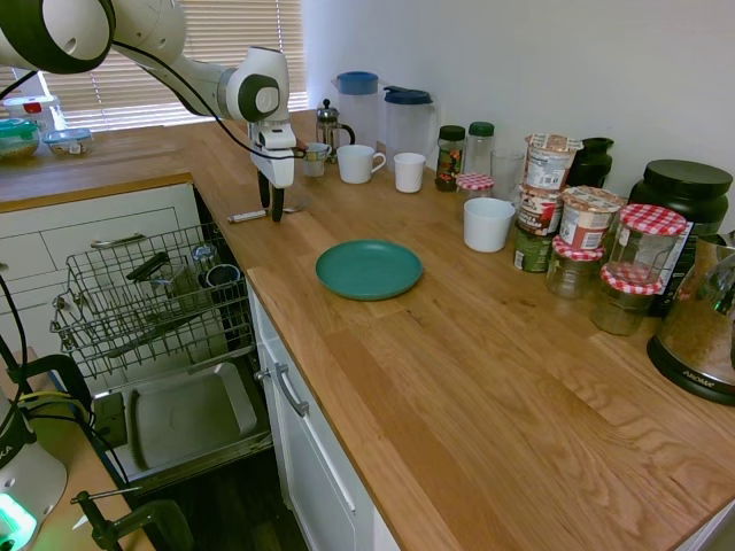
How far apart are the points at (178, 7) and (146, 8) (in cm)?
6.1
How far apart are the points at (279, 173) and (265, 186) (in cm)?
15.9
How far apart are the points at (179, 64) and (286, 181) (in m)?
0.28
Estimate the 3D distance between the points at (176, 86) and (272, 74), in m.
0.18
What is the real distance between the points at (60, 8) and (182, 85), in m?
0.39
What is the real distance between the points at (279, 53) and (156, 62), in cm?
29.0
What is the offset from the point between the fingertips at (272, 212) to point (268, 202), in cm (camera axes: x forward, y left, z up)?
2.5, 1.6, 2.8
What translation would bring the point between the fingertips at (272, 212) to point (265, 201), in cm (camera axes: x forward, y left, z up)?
2.1, 2.1, 3.1
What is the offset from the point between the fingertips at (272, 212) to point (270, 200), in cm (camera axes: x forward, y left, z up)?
2.5, 1.1, 3.4
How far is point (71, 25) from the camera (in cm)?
43.3
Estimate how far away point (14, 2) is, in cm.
40.5
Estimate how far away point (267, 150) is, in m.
0.90
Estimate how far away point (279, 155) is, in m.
0.89
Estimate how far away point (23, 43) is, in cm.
42.6
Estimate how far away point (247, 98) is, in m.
0.79
